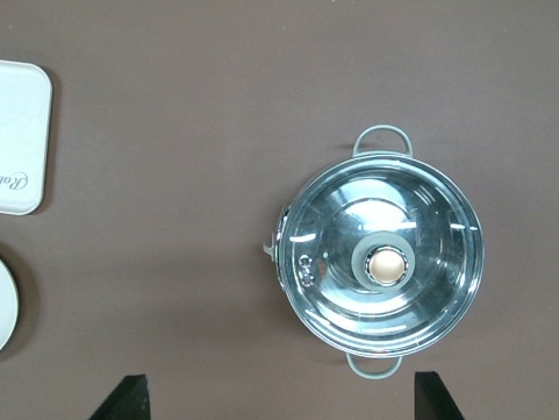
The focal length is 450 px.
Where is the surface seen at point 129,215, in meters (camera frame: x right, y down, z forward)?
(-0.222, 0.009, 0.688)

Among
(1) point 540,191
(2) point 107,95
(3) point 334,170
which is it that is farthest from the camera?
(2) point 107,95

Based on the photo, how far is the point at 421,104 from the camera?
2.093 feet

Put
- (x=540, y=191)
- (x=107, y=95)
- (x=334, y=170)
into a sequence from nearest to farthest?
1. (x=334, y=170)
2. (x=540, y=191)
3. (x=107, y=95)

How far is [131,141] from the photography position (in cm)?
68.2

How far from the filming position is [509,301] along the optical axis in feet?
2.09

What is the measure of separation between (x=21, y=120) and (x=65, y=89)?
0.08m

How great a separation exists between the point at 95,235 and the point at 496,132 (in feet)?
2.01

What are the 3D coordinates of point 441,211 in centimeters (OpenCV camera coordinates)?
(20.0, 0.2, 54.4)

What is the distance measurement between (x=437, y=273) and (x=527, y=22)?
1.264ft

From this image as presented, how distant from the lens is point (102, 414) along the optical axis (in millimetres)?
125

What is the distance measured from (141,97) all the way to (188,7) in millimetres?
147

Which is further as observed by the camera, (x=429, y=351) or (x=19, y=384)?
(x=19, y=384)

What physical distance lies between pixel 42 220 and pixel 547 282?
29.93 inches

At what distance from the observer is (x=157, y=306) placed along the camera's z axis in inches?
27.16

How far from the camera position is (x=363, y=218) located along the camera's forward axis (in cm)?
62.7

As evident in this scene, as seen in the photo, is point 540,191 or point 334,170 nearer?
point 334,170

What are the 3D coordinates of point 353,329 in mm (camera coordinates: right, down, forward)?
(94, 150, 556)

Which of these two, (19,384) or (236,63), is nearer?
(236,63)

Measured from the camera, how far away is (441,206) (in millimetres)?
540

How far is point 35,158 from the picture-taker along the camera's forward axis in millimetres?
690

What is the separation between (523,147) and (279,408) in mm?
532

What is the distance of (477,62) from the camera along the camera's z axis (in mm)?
628
